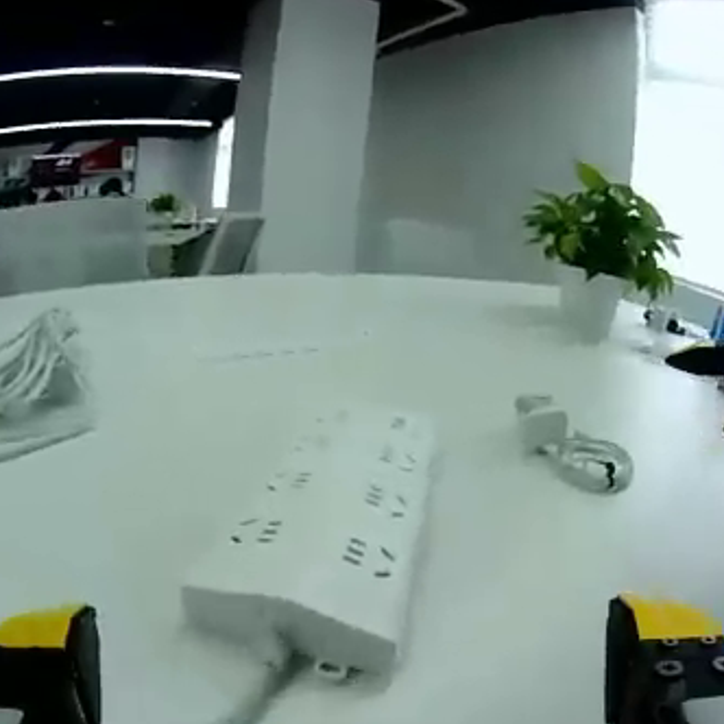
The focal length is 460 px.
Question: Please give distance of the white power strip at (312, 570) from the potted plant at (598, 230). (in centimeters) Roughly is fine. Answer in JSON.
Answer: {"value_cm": 95}

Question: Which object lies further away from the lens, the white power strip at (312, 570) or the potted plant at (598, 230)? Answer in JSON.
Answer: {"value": "potted plant"}

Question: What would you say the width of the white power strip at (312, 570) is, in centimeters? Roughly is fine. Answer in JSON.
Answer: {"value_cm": 10}

